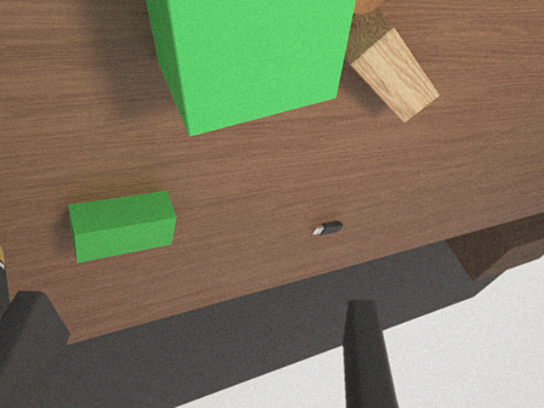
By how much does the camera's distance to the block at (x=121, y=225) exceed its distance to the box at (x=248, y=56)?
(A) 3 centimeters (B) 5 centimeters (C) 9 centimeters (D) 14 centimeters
D
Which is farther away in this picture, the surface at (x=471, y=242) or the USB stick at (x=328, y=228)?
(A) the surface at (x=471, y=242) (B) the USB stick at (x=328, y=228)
A
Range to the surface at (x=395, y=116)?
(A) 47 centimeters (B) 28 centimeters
A
